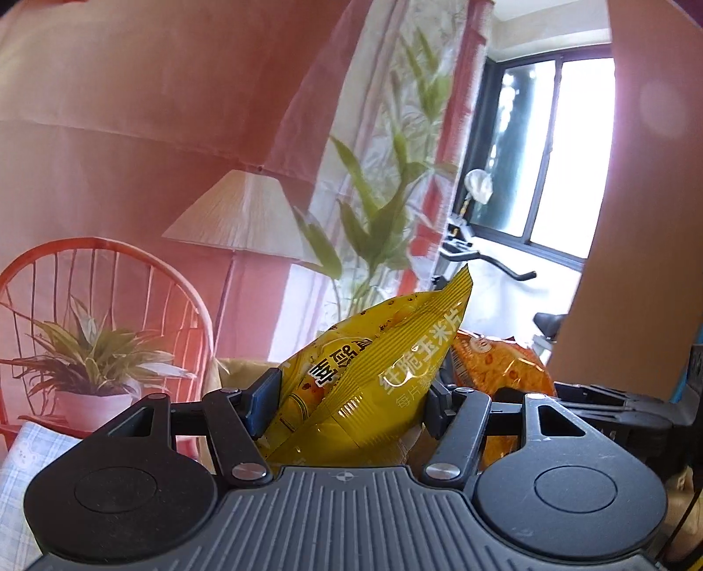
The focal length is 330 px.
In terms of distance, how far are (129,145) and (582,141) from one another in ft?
5.958

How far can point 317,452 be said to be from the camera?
104 millimetres

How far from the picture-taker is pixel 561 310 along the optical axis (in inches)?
44.11

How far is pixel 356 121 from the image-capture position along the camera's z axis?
0.518 m

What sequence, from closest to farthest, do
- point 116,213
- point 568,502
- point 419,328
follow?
point 568,502 → point 419,328 → point 116,213

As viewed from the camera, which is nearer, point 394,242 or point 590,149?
point 394,242

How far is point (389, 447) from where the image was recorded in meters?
0.110

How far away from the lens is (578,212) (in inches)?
48.67

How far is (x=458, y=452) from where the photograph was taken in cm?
6.6

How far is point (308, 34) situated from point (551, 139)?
1576 millimetres

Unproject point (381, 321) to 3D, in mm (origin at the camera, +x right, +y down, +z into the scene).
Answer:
(15, 10, 134)

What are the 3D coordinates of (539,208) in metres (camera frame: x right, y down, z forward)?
(1.024, -0.461, 1.458)

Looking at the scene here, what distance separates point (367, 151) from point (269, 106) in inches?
8.06

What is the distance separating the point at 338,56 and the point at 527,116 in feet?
5.588

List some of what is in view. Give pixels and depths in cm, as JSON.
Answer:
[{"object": "crinkly yellow foil chip bag", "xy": [374, 378], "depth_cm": 11.0}]

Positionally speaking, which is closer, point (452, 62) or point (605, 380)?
point (605, 380)

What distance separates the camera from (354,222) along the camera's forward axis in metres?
0.601

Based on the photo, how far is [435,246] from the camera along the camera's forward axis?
0.762 meters
